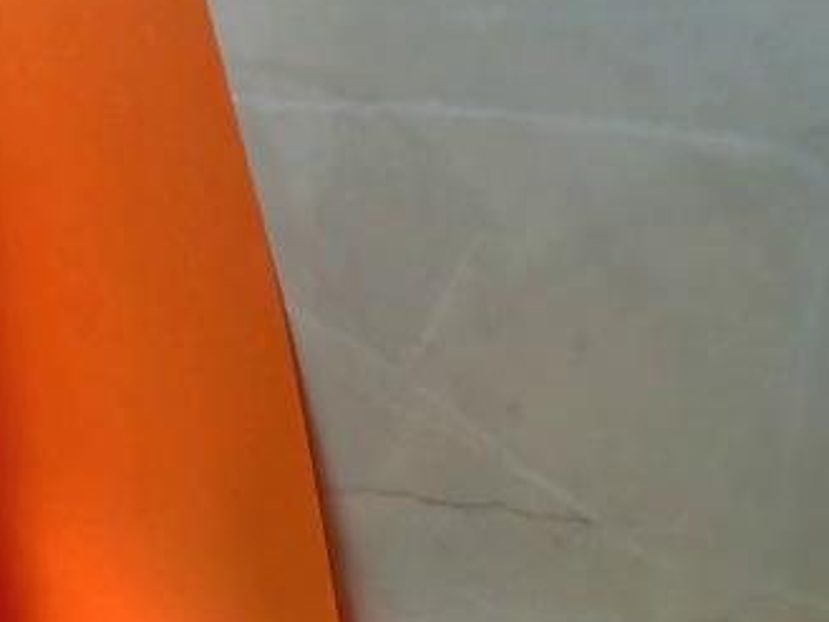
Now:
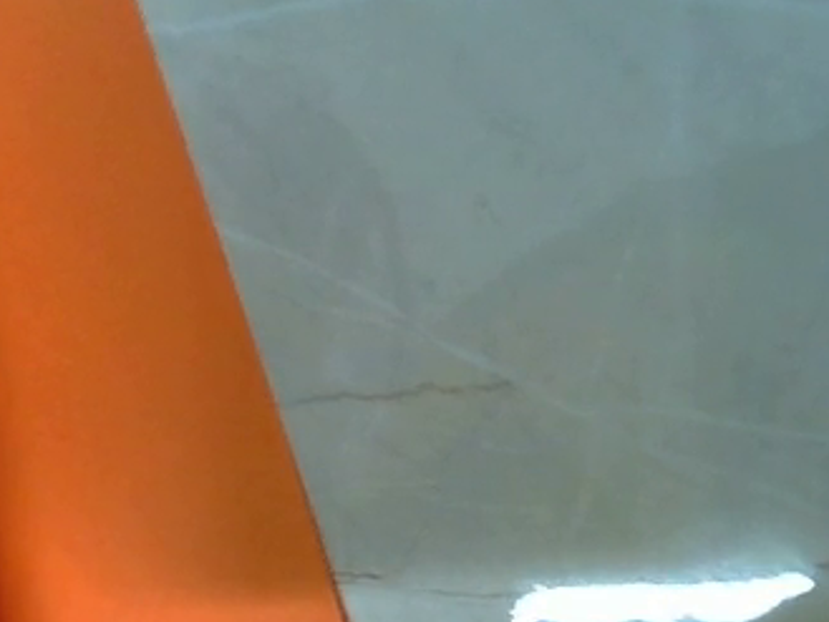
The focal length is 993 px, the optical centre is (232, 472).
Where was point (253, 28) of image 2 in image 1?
[353, 122]
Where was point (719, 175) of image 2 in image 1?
out of view
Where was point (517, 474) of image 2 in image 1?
[581, 603]
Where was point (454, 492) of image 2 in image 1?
[511, 606]
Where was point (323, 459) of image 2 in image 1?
[374, 548]
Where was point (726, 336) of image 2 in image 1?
out of view
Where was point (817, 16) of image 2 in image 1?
out of view
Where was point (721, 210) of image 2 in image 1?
out of view
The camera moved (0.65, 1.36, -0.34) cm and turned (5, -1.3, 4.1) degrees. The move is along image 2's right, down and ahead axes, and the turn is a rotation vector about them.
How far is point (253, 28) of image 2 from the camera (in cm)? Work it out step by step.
Same point in image 1: (353, 122)
Lens distortion: small
Corrected for the turn = (353, 122) rotated by (-5, 1.3, -4.1) degrees = (351, 208)
Parallax in y = 208 - 28 = 180 px
Pixels from centre = 208 - 472 = -264 px
Depth = (focal length · move down - pixels from centre · move ahead) / parallax = (993 · 1.36 - (-264) · (-0.34)) / 180 = (1350.48 - 89.76) / 180 = 1260.72 / 180 = 7.0 cm
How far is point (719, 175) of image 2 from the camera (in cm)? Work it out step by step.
Same point in image 1: out of view, so can't triangulate
Depth by eye ≈ 5.5 cm
